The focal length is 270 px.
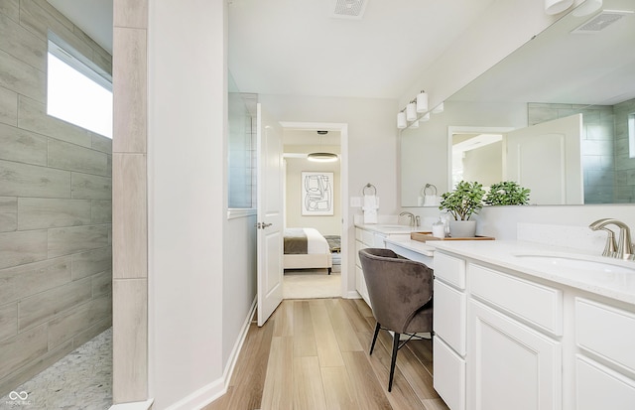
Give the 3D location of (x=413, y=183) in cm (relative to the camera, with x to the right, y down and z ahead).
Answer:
(106, -24, 296)

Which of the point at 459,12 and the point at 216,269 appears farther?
the point at 459,12

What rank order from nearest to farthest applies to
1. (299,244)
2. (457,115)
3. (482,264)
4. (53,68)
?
1. (482,264)
2. (53,68)
3. (457,115)
4. (299,244)

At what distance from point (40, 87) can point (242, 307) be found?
1.98m

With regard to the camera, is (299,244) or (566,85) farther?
(299,244)

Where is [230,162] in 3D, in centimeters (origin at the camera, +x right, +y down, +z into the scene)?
(-76, -37, 233)

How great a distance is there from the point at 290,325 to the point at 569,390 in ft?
6.68

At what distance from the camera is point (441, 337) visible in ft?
4.67

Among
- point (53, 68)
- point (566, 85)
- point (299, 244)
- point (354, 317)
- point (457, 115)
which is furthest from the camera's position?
point (299, 244)

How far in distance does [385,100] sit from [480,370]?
3010 mm

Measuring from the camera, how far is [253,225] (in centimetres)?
288

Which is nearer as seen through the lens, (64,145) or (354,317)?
(64,145)

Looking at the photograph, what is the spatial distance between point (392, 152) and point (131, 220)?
9.40ft

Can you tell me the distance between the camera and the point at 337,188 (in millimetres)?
6809

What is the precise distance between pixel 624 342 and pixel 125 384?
1817 mm

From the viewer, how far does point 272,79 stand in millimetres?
2895

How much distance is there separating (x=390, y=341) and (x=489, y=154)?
1628 mm

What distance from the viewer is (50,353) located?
1.63 m

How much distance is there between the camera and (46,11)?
1618 mm

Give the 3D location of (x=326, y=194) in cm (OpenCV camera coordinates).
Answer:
(24, -28, 680)

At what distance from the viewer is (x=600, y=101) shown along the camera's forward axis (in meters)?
1.23

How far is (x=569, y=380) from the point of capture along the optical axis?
0.79m

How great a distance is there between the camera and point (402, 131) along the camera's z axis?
3260 millimetres
